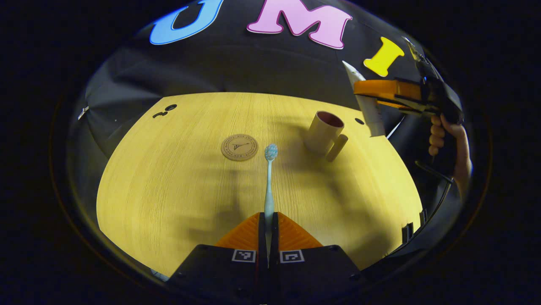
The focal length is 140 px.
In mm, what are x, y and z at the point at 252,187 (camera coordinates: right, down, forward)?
(-32, 69, 250)

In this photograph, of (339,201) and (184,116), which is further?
(184,116)

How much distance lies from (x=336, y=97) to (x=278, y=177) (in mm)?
566

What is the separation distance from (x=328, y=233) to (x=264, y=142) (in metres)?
0.274

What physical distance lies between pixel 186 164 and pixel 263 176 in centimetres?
17.3

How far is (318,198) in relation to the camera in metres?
0.250

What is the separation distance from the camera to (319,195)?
0.830ft

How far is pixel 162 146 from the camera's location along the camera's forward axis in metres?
0.276

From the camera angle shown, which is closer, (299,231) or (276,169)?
(299,231)

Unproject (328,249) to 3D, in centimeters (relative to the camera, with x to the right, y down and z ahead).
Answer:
(3.7, 6.8, 6.1)

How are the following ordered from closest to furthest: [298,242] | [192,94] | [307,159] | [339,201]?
[298,242] → [339,201] → [307,159] → [192,94]

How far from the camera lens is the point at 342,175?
29.3 centimetres

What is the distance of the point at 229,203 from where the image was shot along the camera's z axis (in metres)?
0.221

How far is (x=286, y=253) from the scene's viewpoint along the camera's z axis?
0.207 feet

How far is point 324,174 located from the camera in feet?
0.953

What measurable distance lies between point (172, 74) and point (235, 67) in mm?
267

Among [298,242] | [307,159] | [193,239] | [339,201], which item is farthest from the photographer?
[307,159]

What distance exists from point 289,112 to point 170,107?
47.1 cm

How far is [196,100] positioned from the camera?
0.450 meters

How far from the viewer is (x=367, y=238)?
18.1 centimetres

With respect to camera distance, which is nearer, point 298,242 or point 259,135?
point 298,242

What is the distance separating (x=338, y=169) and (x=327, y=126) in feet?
0.405

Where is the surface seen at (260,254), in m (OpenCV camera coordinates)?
(-0.006, 0.072, 0.066)
